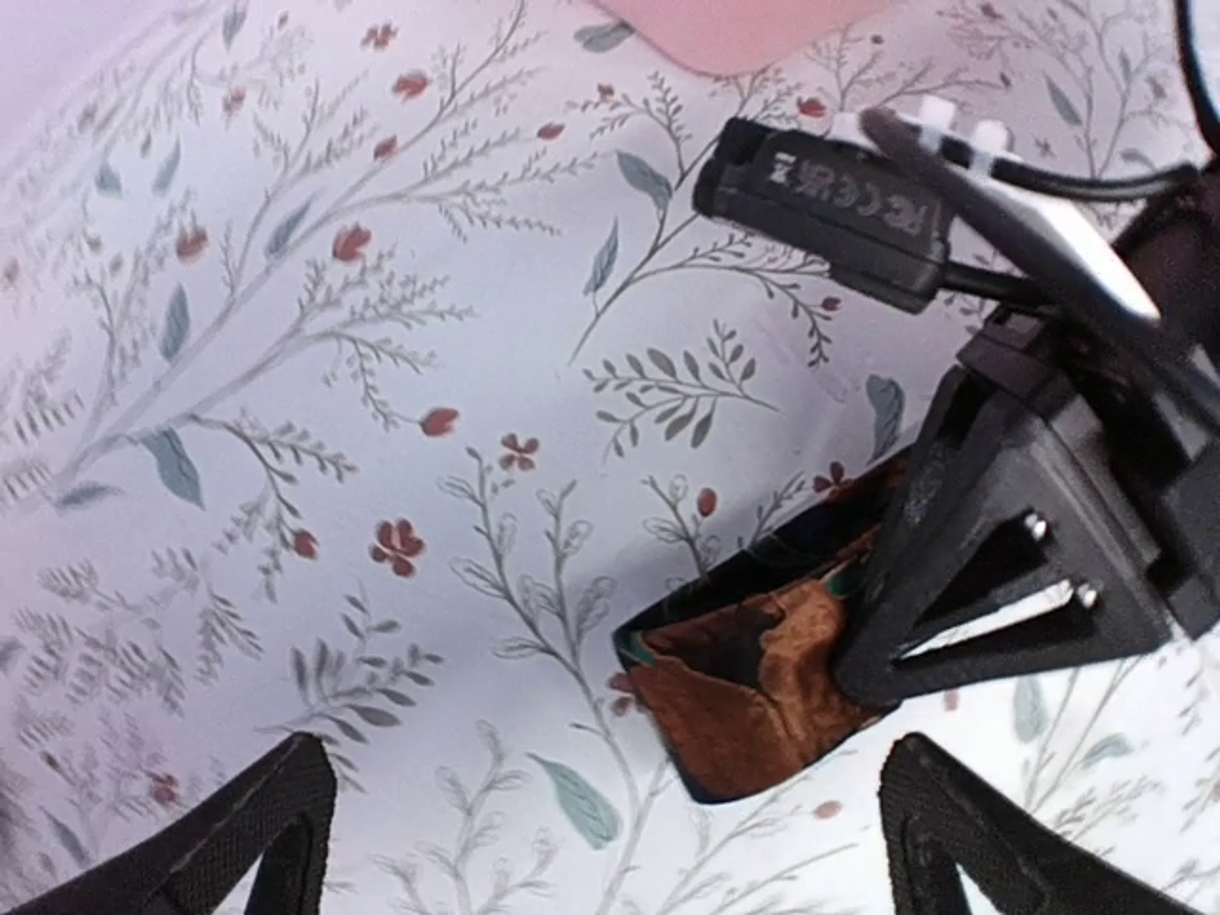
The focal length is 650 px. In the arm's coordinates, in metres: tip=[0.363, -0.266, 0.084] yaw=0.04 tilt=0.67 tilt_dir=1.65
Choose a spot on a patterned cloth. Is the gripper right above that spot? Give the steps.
Patterned cloth: pixel (395, 386)
Going straight down, the gripper lands at: (618, 699)
Offset right in the image: about -0.067 m
Offset up in the image: about 0.092 m
Image right, in the arm's axes = (cos(yaw), sin(yaw)) = (cos(0.04), sin(0.04)) = (0.999, 0.040)
Image up, in the arm's axes = (-sin(yaw), cos(yaw)) = (-0.040, 0.999)
Move = offset right * image right + offset up * image up = -0.067 * (0.999, 0.040) + 0.092 * (-0.040, 0.999) = (-0.071, 0.089) m
Goal = tip + move = (0.363, -0.266) + (-0.071, 0.089) = (0.292, -0.177) m
Length of the move = sqrt((-0.071)^2 + 0.089^2) = 0.114 m
Lined up (within 0.02 m)? 0.114 >= 0.02, so no
